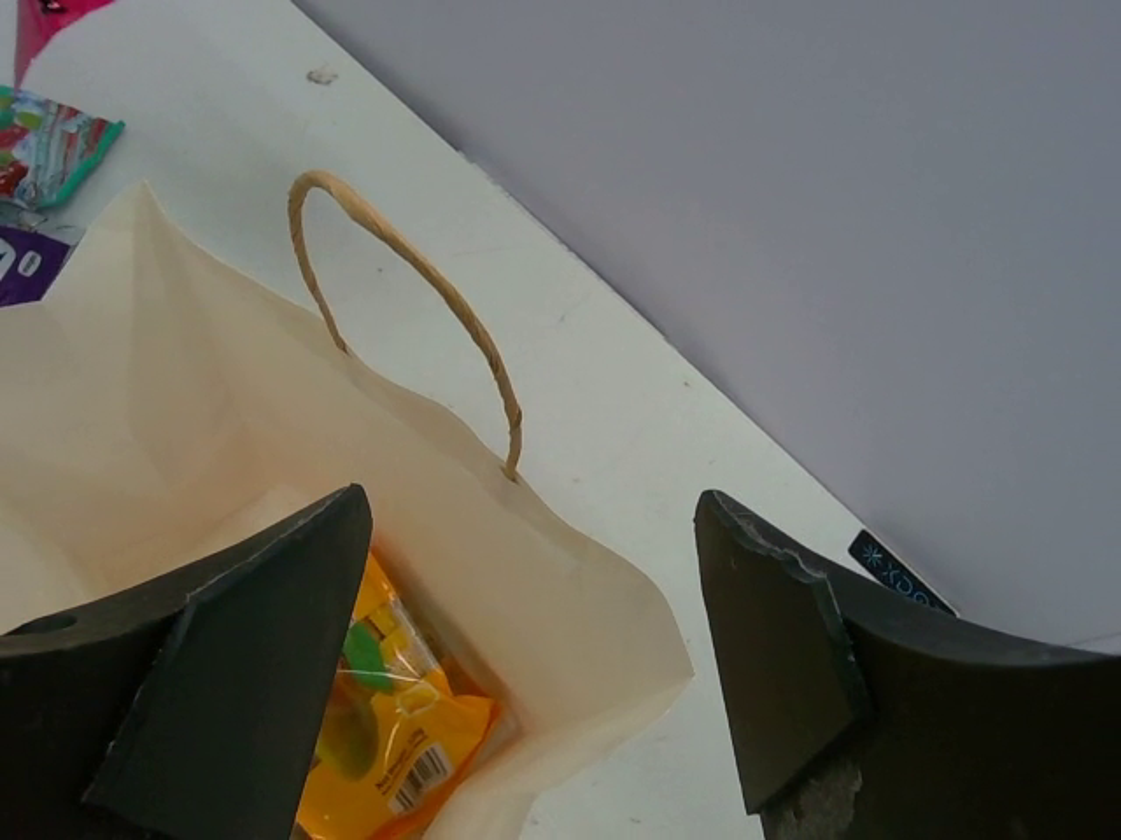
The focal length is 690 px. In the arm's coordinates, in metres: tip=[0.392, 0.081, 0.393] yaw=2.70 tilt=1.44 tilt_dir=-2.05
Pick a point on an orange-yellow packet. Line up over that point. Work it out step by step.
Orange-yellow packet: pixel (394, 727)
Spot straight below the gripper: (413, 722)
Gap right in the image ≈ -0.010 m
Gap up in the image ≈ -0.004 m
Image right, in the arm's axes = (cos(yaw), sin(yaw)) = (cos(2.70), sin(2.70)) = (-0.904, 0.427)
Image up, in the arm's axes = (-sin(yaw), cos(yaw)) = (-0.427, -0.904)
Move = gap right · image right + gap up · image up = -0.010 · (-0.904, 0.427) + (-0.004) · (-0.427, -0.904) = (0.011, -0.001) m
Target = tip + move = (0.392, 0.081) + (0.011, -0.001) = (0.403, 0.080) m
Distance to move = √(0.011² + (-0.001)²) = 0.011 m
Lined up already (within 0.02 m)? 0.011 < 0.02, so yes
